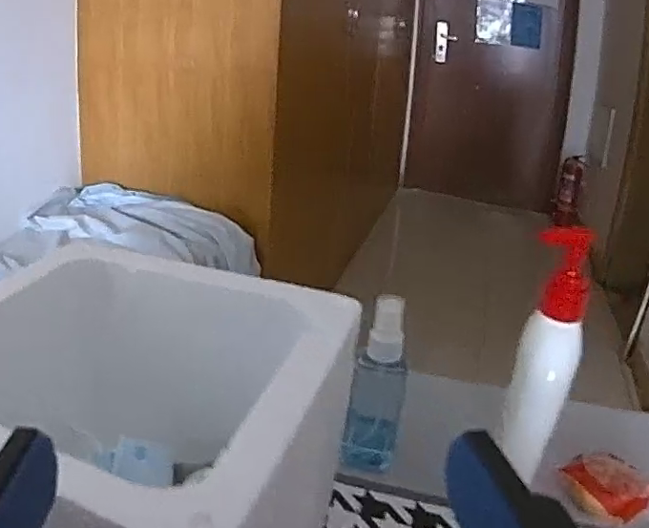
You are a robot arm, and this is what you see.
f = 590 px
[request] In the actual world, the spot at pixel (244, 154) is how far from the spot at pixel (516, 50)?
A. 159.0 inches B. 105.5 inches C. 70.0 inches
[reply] B
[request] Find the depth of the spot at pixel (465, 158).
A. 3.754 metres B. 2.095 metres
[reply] A
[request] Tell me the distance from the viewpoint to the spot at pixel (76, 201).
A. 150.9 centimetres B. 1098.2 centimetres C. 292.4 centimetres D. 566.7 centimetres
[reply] A
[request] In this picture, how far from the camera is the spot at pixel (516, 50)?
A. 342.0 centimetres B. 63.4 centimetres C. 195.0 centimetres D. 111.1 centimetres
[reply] A
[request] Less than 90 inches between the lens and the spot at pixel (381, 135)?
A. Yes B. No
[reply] B
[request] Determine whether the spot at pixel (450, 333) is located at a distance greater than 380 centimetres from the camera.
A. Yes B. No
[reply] B
